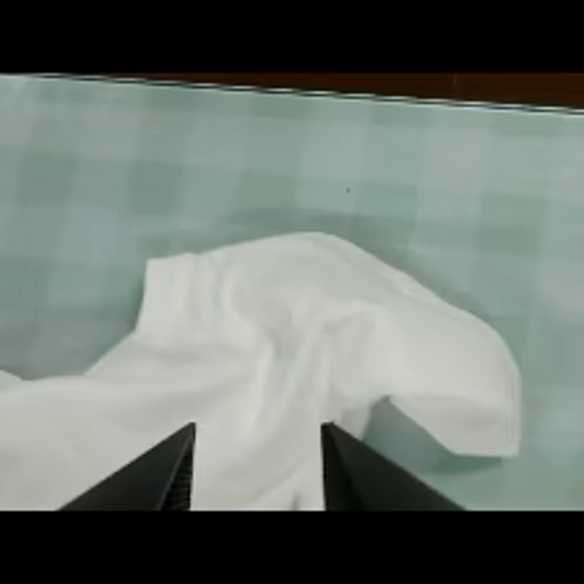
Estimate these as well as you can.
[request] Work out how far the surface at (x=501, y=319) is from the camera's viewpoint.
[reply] 37.2 centimeters.
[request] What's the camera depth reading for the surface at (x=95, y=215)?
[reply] 41.4 centimeters.
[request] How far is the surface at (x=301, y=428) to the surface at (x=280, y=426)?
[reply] 1.3 centimeters.
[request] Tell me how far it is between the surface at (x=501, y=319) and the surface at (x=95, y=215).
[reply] 27.7 centimeters.
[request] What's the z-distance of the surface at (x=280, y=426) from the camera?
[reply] 36.4 centimeters.
